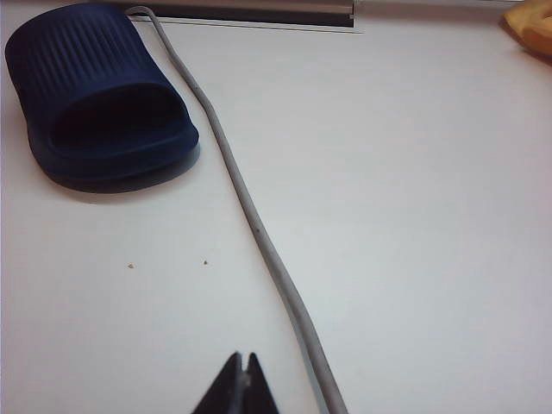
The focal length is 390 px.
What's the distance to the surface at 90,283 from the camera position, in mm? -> 218 millimetres
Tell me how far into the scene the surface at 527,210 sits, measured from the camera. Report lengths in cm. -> 26.3 centimetres
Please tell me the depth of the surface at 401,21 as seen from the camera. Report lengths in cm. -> 51.5 centimetres
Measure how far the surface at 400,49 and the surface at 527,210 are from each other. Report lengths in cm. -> 26.5 centimetres
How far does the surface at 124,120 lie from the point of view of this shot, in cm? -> 29.4 centimetres
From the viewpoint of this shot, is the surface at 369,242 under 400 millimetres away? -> yes
